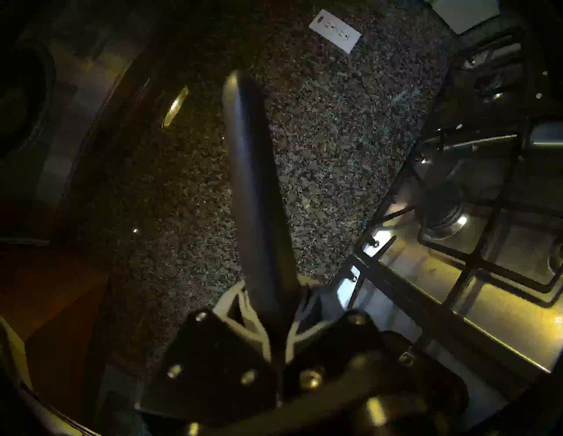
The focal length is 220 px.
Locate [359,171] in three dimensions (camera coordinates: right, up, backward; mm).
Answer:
(188, 103, -486)

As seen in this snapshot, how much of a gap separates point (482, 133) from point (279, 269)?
42.0 centimetres

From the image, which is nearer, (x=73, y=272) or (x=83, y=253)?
(x=73, y=272)

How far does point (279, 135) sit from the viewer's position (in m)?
0.453

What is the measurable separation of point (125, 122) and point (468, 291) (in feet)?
2.065

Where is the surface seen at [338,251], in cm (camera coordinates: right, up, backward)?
(14.5, -8.3, -50.7)

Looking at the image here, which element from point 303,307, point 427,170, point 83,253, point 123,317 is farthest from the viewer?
point 123,317

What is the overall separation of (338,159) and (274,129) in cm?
15.7

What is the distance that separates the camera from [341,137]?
470mm

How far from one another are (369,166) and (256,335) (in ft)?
1.628

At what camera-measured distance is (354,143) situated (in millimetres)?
475

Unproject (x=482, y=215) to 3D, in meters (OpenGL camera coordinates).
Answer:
(0.265, 0.001, -0.235)

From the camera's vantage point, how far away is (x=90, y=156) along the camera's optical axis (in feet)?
1.245

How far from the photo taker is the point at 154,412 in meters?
0.042

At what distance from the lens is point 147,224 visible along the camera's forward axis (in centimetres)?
44.4

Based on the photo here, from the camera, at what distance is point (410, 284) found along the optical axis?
276 mm

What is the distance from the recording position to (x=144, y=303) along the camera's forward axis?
46.8 centimetres

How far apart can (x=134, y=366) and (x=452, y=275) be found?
28.79 inches

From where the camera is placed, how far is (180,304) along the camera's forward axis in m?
0.479

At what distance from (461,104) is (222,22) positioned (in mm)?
520

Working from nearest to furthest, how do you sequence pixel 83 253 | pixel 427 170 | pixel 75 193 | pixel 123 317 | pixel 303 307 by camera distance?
pixel 303 307
pixel 427 170
pixel 75 193
pixel 83 253
pixel 123 317

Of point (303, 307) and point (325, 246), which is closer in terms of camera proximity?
point (303, 307)
